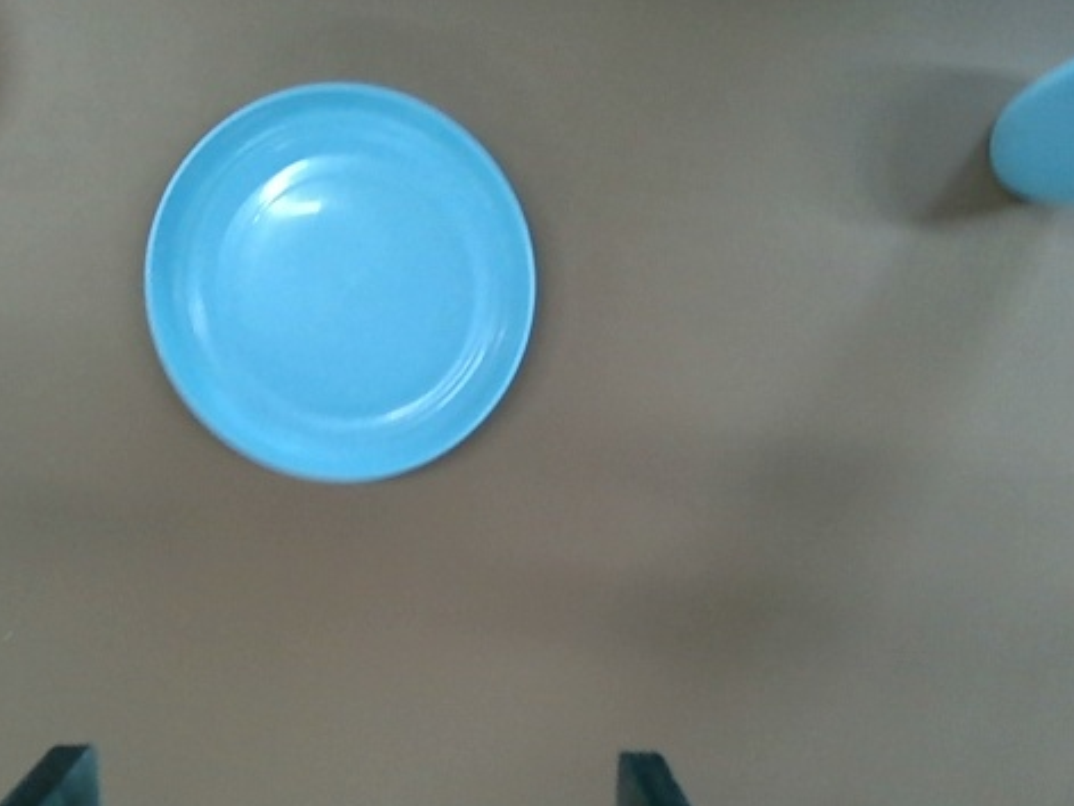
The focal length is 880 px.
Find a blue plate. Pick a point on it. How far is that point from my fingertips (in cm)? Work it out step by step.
Where the fingertips would meet: at (366, 772), depth ≈ 16.4 cm
Blue plate: at (342, 281), depth ≈ 46.8 cm
Forward = object depth − fingertip depth = 46.8 − 16.4 = 30.4 cm
Right of the fingertips ≈ -3.3 cm
Down from the fingertips ≈ -15.1 cm
Total distance = √(forward² + right² + down²) = √(30.4² + (-3.3)² + (-15.1)²) = 34.1 cm
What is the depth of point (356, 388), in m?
0.480
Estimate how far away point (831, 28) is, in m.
0.441
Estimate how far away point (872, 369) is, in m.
0.476
